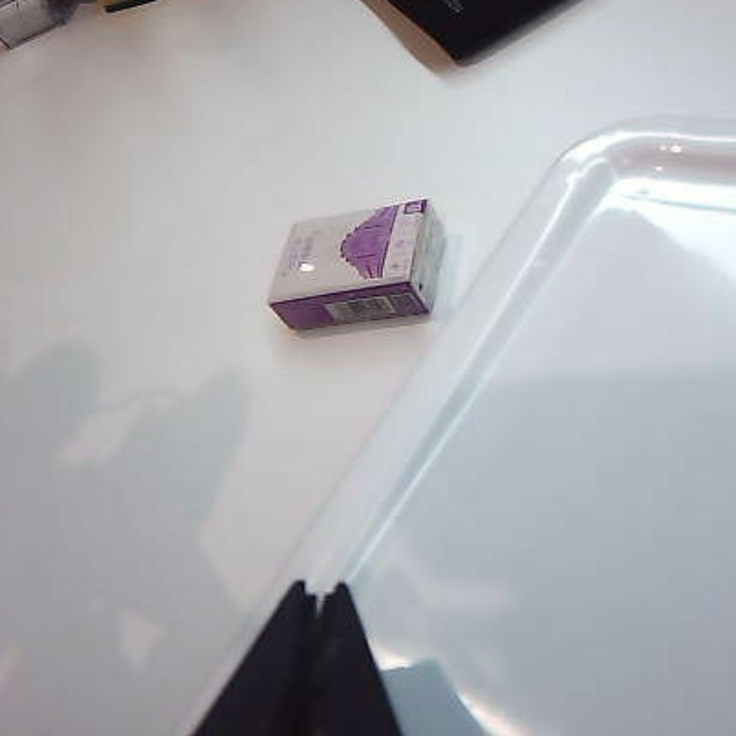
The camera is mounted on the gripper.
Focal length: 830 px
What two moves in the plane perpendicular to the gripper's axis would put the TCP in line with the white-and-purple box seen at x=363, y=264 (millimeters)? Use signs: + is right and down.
[-13, 106]

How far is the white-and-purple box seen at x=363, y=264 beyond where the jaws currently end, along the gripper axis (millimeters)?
268

